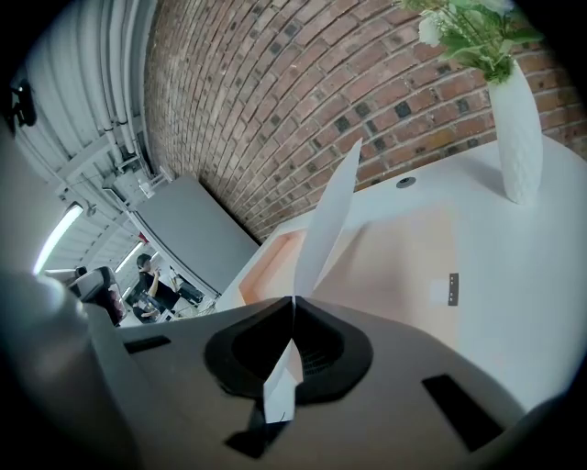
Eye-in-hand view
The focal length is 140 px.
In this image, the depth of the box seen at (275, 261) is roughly 50.0 cm.
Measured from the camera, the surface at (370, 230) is 29.8 cm away.
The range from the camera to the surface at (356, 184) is 49.3 cm.
